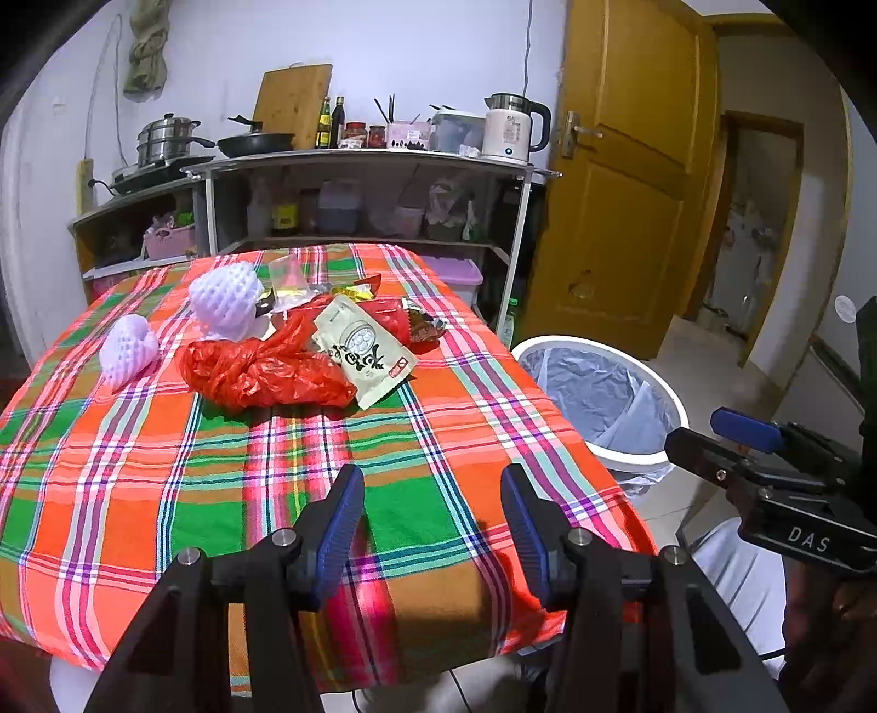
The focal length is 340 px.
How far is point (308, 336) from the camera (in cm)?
21.1
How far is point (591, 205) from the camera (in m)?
1.013
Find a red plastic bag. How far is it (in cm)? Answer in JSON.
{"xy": [254, 372], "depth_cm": 18.8}
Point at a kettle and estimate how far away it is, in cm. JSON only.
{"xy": [507, 124], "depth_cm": 75.1}
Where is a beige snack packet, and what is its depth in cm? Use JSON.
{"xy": [372, 360], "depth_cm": 25.0}
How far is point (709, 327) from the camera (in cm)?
223.2
